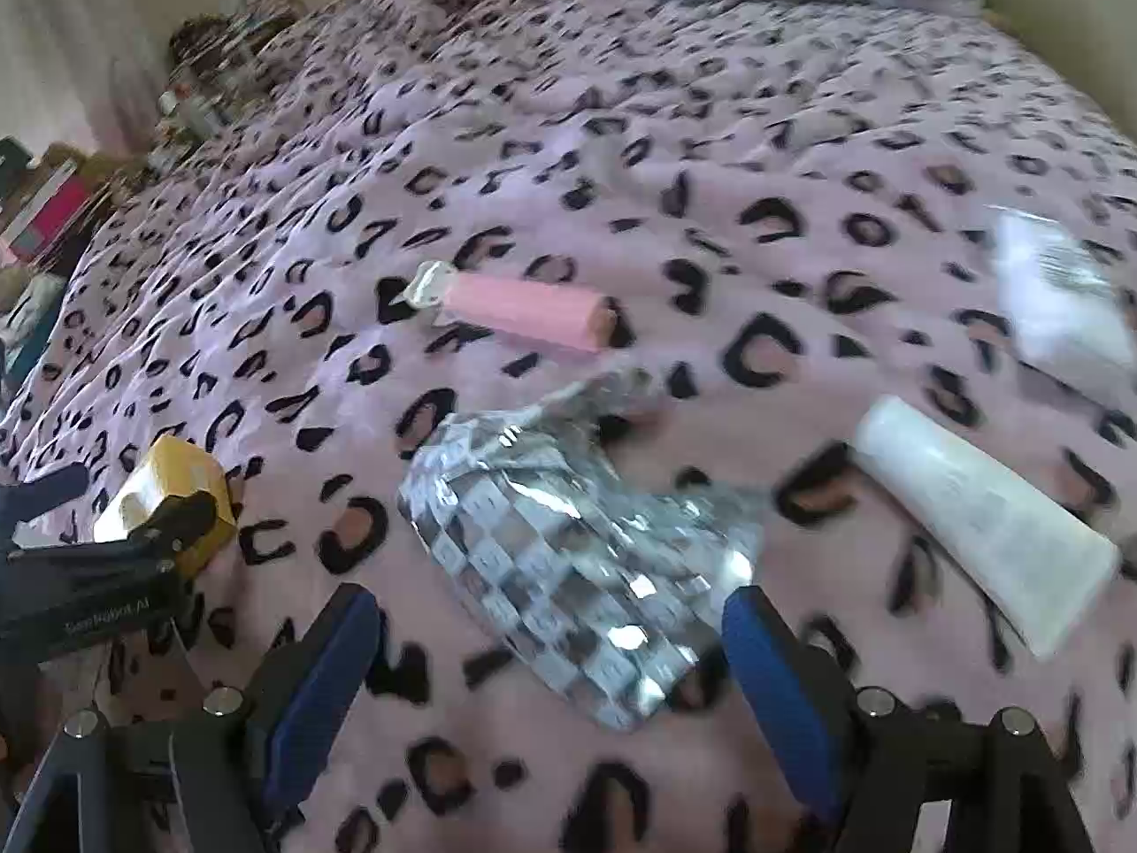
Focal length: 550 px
Depth estimate for the yellow box, please.
Answer: 21.8 centimeters, roughly.
Depth estimate for the white clip, please.
Answer: 26.6 centimeters, roughly.
Depth estimate for the white tube, please.
Answer: 12.9 centimeters, roughly.
Depth estimate for the silver checkered bag, please.
Answer: 15.4 centimeters, roughly.
Depth estimate for the pink roller, please.
Answer: 23.6 centimeters, roughly.
Can you tell whether the pink roller is broader than 1 centimeter? Return a boolean.
Answer: True
